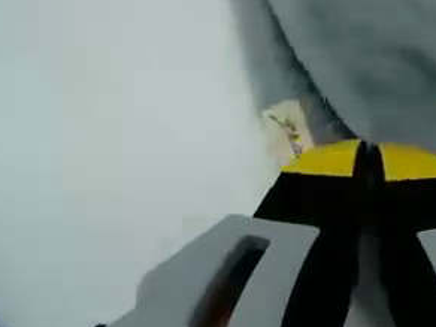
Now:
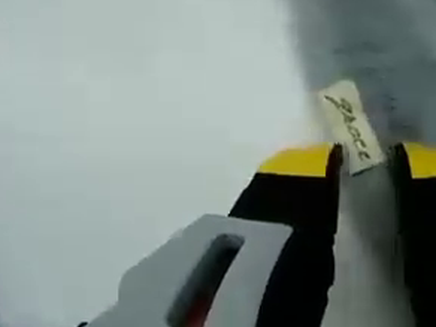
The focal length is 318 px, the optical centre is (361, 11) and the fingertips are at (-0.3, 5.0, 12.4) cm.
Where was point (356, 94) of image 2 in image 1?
[299, 113]
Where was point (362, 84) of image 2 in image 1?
[308, 102]
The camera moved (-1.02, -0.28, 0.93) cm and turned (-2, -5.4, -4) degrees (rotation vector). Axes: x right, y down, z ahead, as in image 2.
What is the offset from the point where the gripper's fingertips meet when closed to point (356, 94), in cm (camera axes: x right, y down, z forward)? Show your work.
In image 1: (299, 113)
Lens distortion: too large to triangulate
Depth by eye ≈ 13.2 cm
Right of the camera ≈ -0.2 cm
Down from the camera ≈ 3.6 cm
From the fingertips = (right, down, depth) − fingertips = (-0.2, 3.6, 13.2) − (-0.3, 5.0, 12.4) = (0.1, -1.4, 0.8) cm
Would closing now pinch that exact spot? maybe
